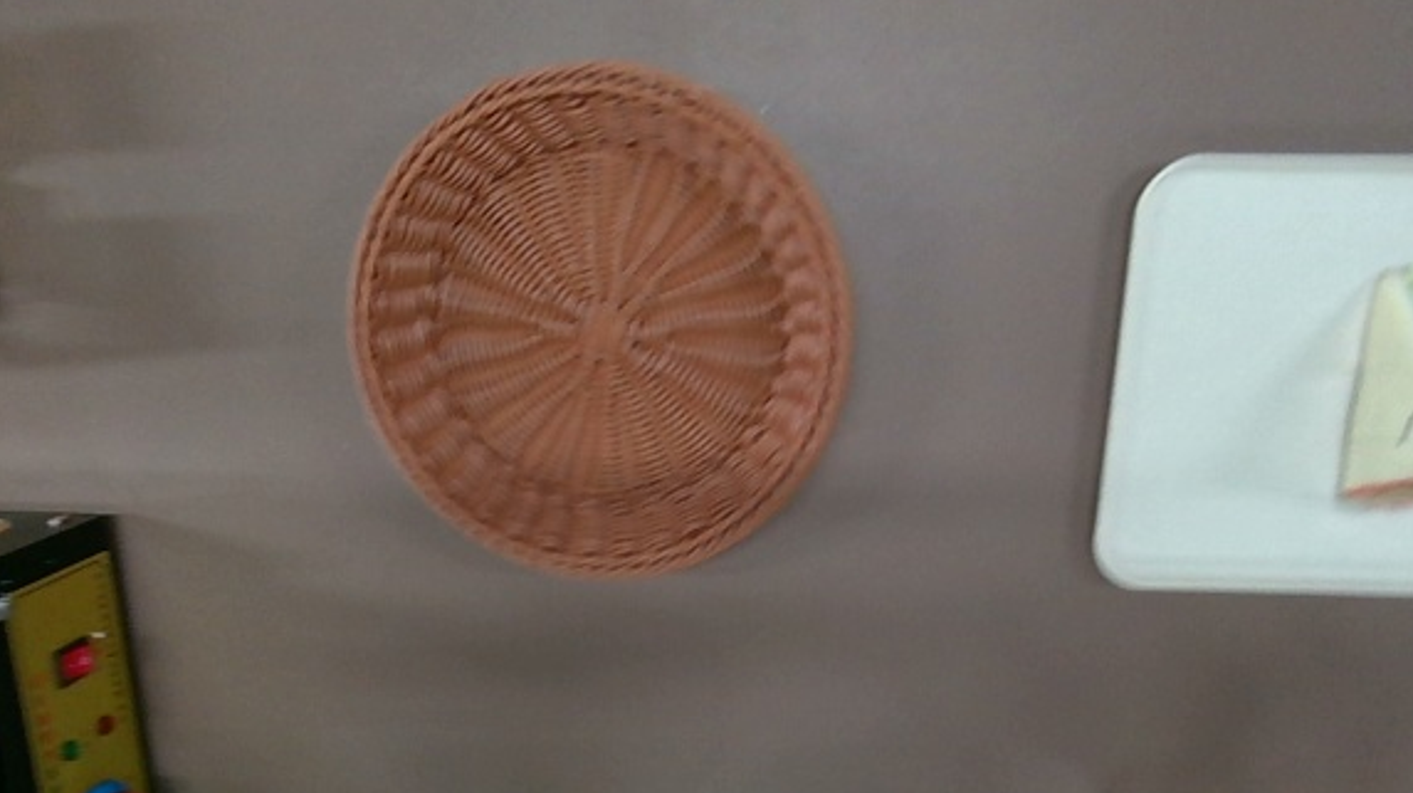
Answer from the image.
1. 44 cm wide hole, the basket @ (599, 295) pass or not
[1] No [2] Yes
2
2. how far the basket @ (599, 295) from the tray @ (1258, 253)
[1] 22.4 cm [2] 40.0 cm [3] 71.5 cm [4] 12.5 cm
2
